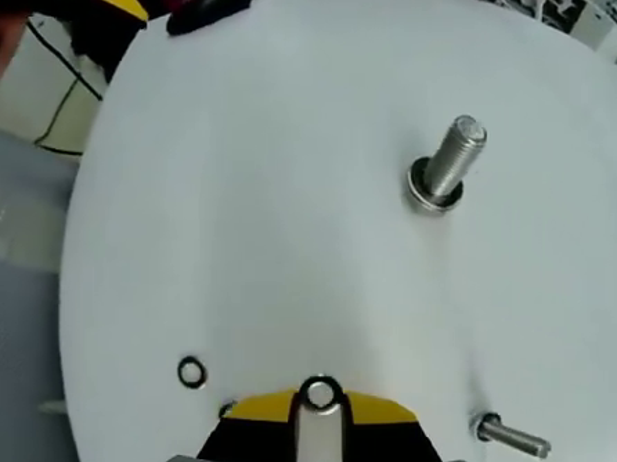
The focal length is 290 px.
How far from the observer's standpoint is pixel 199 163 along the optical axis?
193 mm

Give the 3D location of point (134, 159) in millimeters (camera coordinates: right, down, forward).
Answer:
(-137, -61, 200)

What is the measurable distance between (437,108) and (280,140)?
129mm

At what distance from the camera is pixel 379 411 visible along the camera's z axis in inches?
3.22

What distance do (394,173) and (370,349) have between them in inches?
4.33

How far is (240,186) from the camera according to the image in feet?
0.603

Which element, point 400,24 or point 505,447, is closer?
point 505,447

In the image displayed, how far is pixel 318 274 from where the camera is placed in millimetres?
160

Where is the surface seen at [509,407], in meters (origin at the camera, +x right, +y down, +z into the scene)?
(0.124, 0.102, 0.123)

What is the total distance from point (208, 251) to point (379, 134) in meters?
0.138

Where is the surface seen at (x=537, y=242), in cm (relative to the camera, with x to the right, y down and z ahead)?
(16.1, 0.3, 16.2)

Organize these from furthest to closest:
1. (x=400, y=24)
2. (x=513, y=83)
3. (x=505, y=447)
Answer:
(x=400, y=24) > (x=513, y=83) > (x=505, y=447)

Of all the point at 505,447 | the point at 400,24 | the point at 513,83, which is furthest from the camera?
the point at 400,24

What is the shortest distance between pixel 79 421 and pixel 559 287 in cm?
35.4

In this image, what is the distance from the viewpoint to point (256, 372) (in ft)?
0.461

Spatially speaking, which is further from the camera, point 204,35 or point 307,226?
point 204,35

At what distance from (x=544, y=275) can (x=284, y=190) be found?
0.612ft

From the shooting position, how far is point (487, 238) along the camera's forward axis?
164 mm

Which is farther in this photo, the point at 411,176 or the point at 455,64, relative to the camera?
the point at 455,64

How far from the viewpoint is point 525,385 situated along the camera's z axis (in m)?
0.127

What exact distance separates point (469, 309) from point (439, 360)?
0.116ft

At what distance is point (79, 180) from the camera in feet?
0.655

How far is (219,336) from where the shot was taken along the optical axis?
148 millimetres
